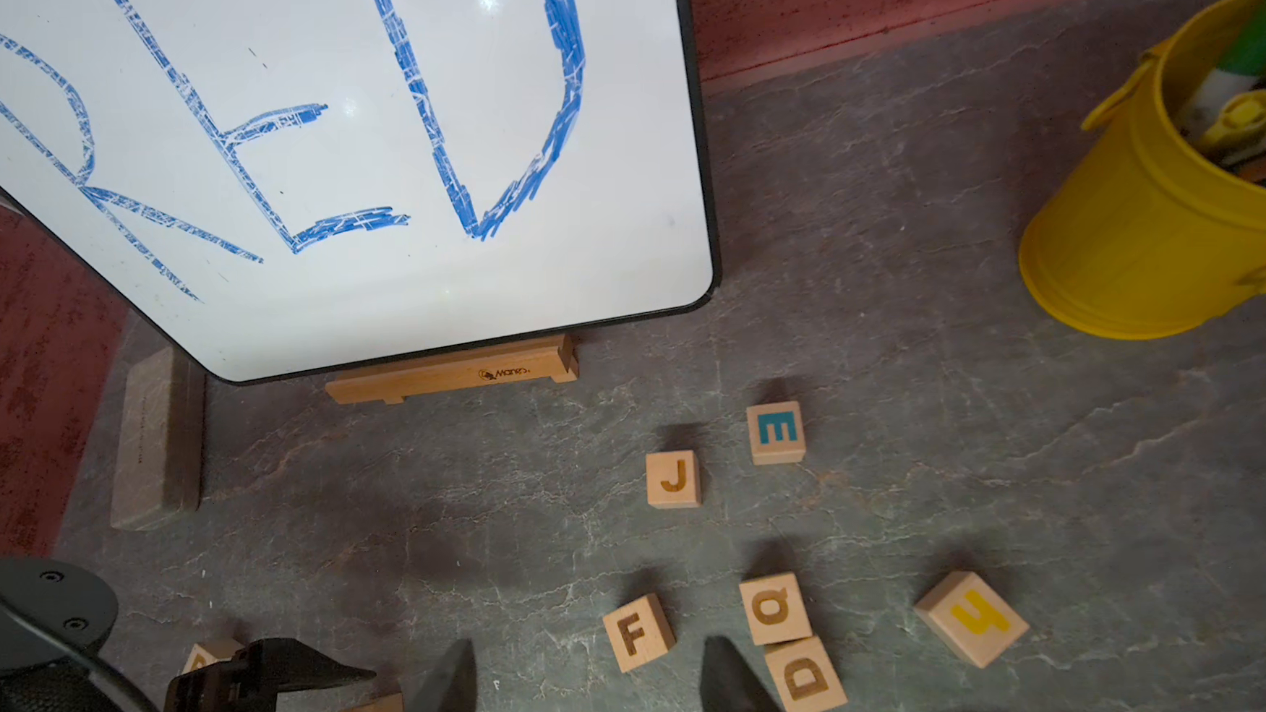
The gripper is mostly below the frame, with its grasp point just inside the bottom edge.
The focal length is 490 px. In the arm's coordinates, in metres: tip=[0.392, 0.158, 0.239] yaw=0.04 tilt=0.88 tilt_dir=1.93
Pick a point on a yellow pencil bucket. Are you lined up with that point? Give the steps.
Yellow pencil bucket: pixel (1152, 243)
Spot straight below the gripper: (720, 617)
Gap right in the picture ≈ 0.203 m
Gap up in the picture ≈ 0.145 m
Picture right, in the arm's axes = (cos(yaw), sin(yaw)) = (cos(0.04), sin(0.04)) = (0.999, 0.040)
Picture up, in the arm's axes = (-sin(yaw), cos(yaw)) = (-0.040, 0.999)
Move = gap right · picture right + gap up · picture up = 0.203 · (0.999, 0.040) + 0.145 · (-0.040, 0.999) = (0.197, 0.153) m
Goal = tip + move = (0.392, 0.158) + (0.197, 0.153) = (0.589, 0.311) m
Length of the move = √(0.197² + 0.153²) = 0.249 m
Lined up (within 0.02 m)? 0.249 ≥ 0.02, so no
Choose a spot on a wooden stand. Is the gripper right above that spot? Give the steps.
Wooden stand: pixel (526, 360)
Spot straight below the gripper: (720, 617)
Gap right in the picture ≈ -0.101 m
Gap up in the picture ≈ 0.143 m
Picture right, in the arm's axes = (cos(yaw), sin(yaw)) = (cos(0.04), sin(0.04)) = (0.999, 0.040)
Picture up, in the arm's axes = (-sin(yaw), cos(yaw)) = (-0.040, 0.999)
Move = gap right · picture right + gap up · picture up = -0.101 · (0.999, 0.040) + 0.143 · (-0.040, 0.999) = (-0.107, 0.139) m
Goal = tip + move = (0.392, 0.158) + (-0.107, 0.139) = (0.285, 0.297) m
Length of the move = √((-0.107)² + 0.139²) = 0.175 m
Lined up (within 0.02 m)? 0.175 ≥ 0.02, so no
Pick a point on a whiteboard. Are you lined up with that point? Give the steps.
Whiteboard: pixel (362, 164)
Spot straight below the gripper: (720, 617)
Gap right in the picture ≈ -0.146 m
Gap up in the picture ≈ 0.210 m
Picture right, in the arm's axes = (cos(yaw), sin(yaw)) = (cos(0.04), sin(0.04)) = (0.999, 0.040)
Picture up, in the arm's axes = (-sin(yaw), cos(yaw)) = (-0.040, 0.999)
Move = gap right · picture right + gap up · picture up = -0.146 · (0.999, 0.040) + 0.210 · (-0.040, 0.999) = (-0.154, 0.204) m
Goal = tip + move = (0.392, 0.158) + (-0.154, 0.204) = (0.238, 0.362) m
Length of the move = √((-0.154)² + 0.204²) = 0.256 m
Lined up (within 0.02 m)? 0.256 ≥ 0.02, so no
